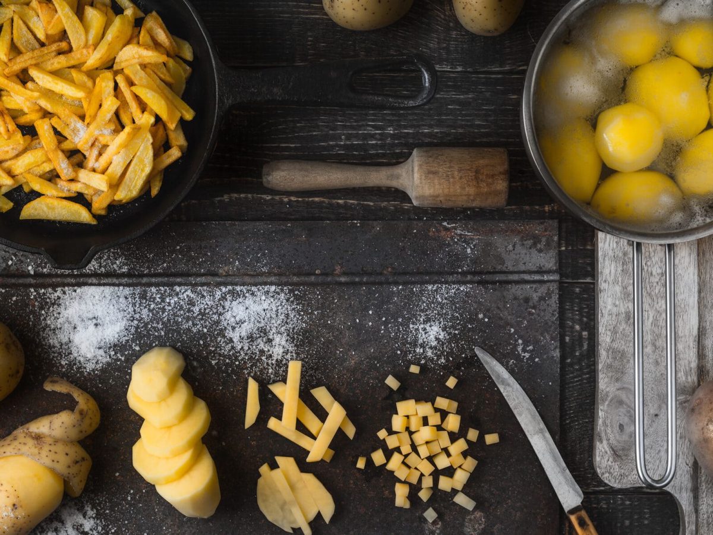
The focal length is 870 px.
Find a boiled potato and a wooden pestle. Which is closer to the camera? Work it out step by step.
Boiled potato: at (637, 197), depth: about 72.1 cm
Wooden pestle: at (410, 178), depth: about 79.5 cm
Comparison: 72.1 < 79.5
Closer to the camera: boiled potato
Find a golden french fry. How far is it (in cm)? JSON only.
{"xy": [56, 210], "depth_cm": 76.2}
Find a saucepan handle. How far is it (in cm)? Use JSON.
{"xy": [669, 372], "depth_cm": 77.5}
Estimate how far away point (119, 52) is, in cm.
76.0
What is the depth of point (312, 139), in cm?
82.8
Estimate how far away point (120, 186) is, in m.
0.753
